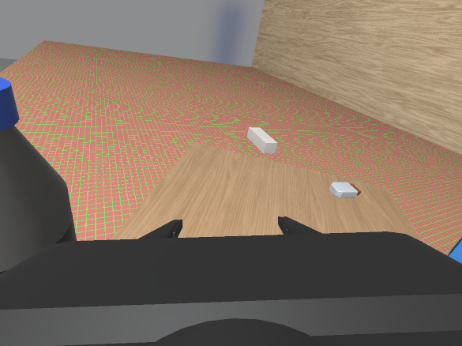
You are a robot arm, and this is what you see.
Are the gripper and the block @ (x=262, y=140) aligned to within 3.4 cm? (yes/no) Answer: no
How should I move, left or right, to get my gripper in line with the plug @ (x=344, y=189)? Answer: right
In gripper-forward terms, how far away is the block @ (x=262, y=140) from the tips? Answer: 30.5 cm
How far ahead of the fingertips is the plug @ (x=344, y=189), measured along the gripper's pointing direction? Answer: 19.7 cm
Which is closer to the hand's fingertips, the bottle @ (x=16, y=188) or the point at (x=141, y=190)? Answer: the bottle @ (x=16, y=188)
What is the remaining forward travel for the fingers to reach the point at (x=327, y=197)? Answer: 19.6 cm
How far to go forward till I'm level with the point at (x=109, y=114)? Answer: 35.1 cm
